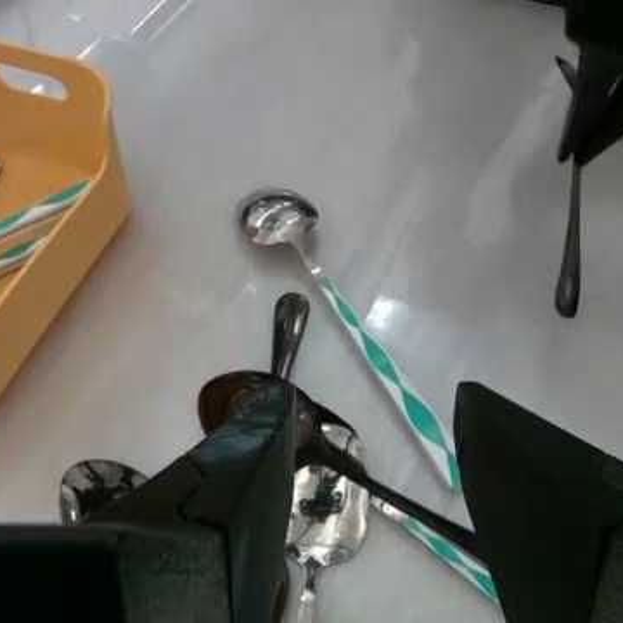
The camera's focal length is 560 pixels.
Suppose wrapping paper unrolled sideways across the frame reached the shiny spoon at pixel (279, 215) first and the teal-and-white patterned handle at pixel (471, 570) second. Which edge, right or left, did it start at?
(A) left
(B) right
A
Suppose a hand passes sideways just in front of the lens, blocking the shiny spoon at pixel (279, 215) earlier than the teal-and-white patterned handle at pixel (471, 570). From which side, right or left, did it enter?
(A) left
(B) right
A
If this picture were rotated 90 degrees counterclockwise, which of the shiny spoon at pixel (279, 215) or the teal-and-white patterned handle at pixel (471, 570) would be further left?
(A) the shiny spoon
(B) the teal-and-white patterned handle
A
